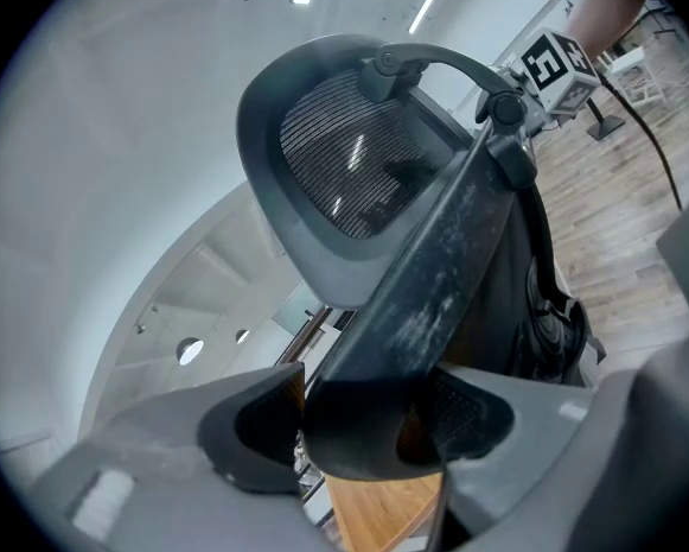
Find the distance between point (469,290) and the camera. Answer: Depth: 9.4 centimetres.
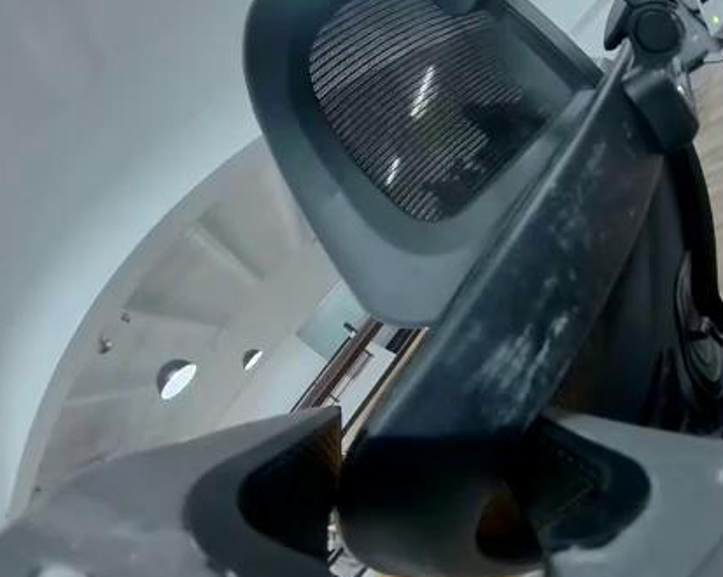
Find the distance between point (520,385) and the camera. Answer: Depth: 8.4 centimetres.
